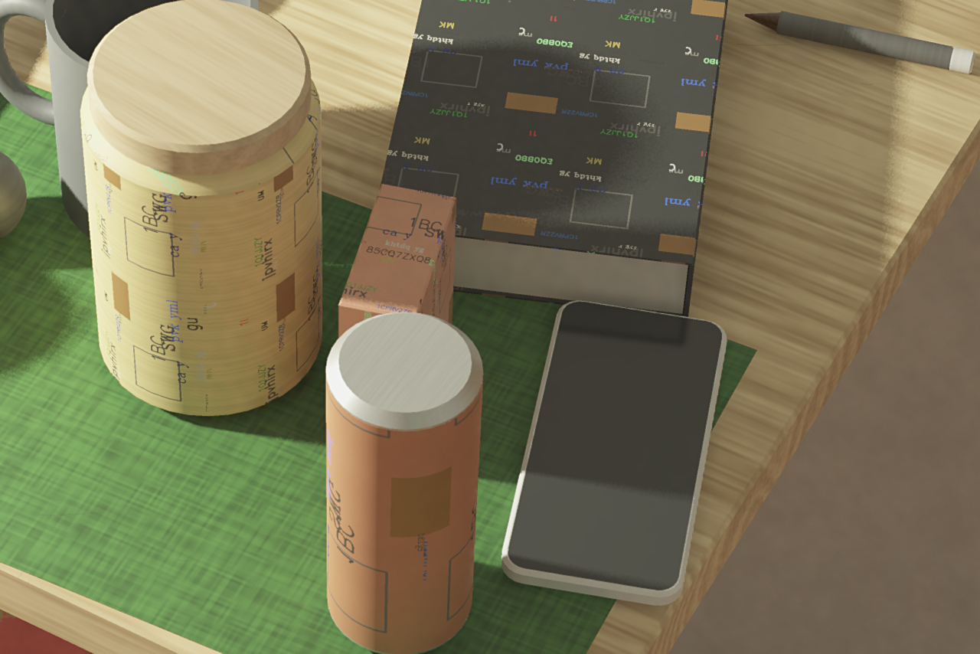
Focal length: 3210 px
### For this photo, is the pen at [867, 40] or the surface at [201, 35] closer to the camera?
The surface at [201, 35] sits closer.

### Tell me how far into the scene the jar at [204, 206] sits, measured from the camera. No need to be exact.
Depth: 1148 millimetres.

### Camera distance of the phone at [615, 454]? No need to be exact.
1224 millimetres or so.

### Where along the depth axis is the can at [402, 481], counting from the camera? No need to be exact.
Looks like 1088 millimetres.

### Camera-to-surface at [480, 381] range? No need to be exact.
It's 1083 millimetres away.

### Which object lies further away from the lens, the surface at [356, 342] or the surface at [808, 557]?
The surface at [808, 557] is further.

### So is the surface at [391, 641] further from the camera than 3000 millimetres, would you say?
no

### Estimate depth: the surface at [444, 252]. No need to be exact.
That's 1202 millimetres.

